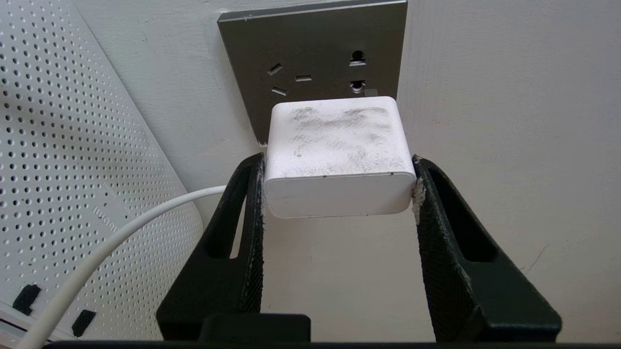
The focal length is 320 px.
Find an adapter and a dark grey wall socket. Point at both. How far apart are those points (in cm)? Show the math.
Adapter: at (337, 145), depth ≈ 12.4 cm
Dark grey wall socket: at (315, 49), depth ≈ 14.1 cm
Difference across the image ≈ 4.5 cm
Depth difference = 14.1 - 12.4 = 1.7 cm
Straight-line distance = √(difference across the image² + depth difference²) = √(4.5² + 1.7²) = 4.8 cm
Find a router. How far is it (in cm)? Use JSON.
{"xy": [58, 170], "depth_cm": 13.7}
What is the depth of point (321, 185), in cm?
12.1
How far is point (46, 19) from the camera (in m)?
0.132
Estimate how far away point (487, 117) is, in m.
0.180
